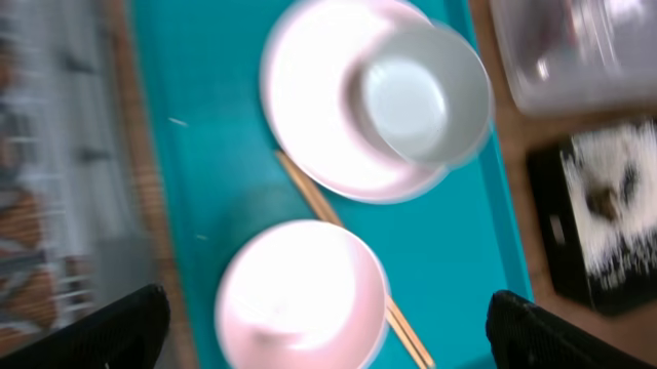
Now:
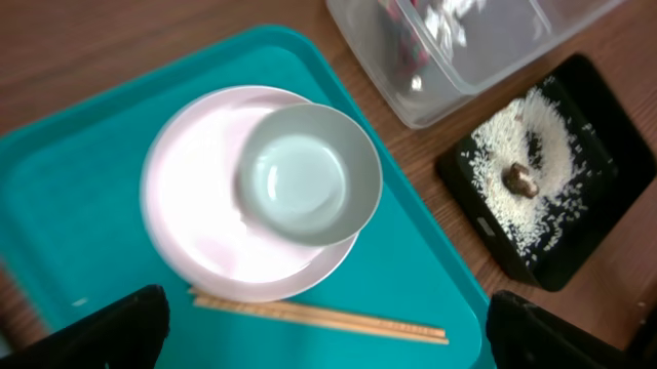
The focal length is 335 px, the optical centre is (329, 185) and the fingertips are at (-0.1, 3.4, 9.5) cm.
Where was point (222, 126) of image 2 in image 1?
[353, 24]
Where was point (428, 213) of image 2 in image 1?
[508, 193]
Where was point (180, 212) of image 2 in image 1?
[291, 85]
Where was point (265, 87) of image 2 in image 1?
[400, 4]
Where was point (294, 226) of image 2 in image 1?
[388, 141]
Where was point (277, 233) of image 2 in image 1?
[370, 142]
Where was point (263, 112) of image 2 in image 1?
[386, 27]
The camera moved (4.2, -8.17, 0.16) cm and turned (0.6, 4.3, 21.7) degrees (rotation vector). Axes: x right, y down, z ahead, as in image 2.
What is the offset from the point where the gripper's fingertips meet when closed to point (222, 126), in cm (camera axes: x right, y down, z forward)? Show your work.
In image 1: (353, 24)
Lens distortion: small
Corrected for the turn = (353, 24) rotated by (-0.6, -4.3, -21.7) degrees = (268, 35)
Disparity in y = 35 - 126 = -91 px
Pixels from centre = 35 - 185 = -150 px
Depth = (focal length × move down - pixels from centre × move ahead) / disparity = (335 × (-8.17) - (-150) × 0.16) / (-91) = (-2736.95 - (-24)) / (-91) = -2712.95 / (-91) = 29.8 cm
Right of the camera = (x - centre x) × depth / focal length = (222 - 329) × 29.8 / 335 = -9.5 cm
Down from the camera = (y - centre y) × depth / focal length = (126 - 185) × 29.8 / 335 = -5.2 cm
Offset = (right, down, depth) - fingertips = (-9.5, -5.2, 29.8) - (-0.1, 3.4, 9.5) = (-9.4, -8.6, 20.3) cm
Between the fingers? no
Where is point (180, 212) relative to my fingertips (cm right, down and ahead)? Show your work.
In image 1: (291, 85)
Lens distortion: small
Corrected for the turn = (291, 85) rotated by (-0.6, -4.3, -21.7) degrees = (232, 113)
Disparity in y = 113 - 212 = -99 px
Pixels from centre = 113 - 185 = -72 px
Depth = (focal length × move down - pixels from centre × move ahead) / disparity = (335 × (-8.17) - (-72) × 0.16) / (-99) = (-2736.95 - (-11.52)) / (-99) = -2725.43 / (-99) = 27.5 cm
Right of the camera = (x - centre x) × depth / focal length = (180 - 329) × 27.5 / 335 = -12.2 cm
Down from the camera = (y - centre y) × depth / focal length = (212 - 185) × 27.5 / 335 = 2.2 cm
Offset = (right, down, depth) - fingertips = (-12.2, 2.2, 27.5) - (-0.1, 3.4, 9.5) = (-12.1, -1.2, 18.0) cm
Between the fingers? no
